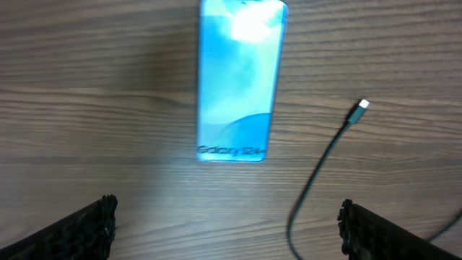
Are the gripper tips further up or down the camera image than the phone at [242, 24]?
Down.

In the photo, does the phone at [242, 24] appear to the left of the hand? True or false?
false

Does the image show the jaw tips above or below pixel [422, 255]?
Above.

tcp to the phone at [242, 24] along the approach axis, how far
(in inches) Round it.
Approximately 6 in.

